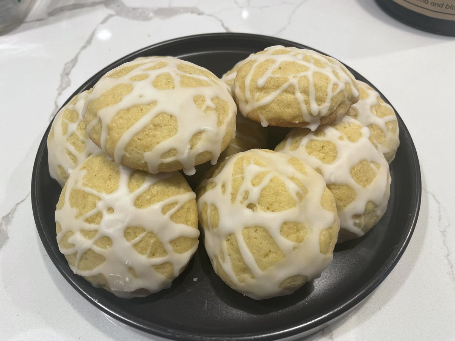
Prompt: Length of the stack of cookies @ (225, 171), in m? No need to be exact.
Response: roughly 0.17m

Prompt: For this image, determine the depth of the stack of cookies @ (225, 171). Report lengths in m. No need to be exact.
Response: roughly 0.25m

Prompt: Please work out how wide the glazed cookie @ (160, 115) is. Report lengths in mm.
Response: roughly 74mm

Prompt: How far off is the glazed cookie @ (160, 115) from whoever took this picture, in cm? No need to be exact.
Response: roughly 23cm

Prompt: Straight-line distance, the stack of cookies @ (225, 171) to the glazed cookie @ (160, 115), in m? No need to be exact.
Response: roughly 0.05m

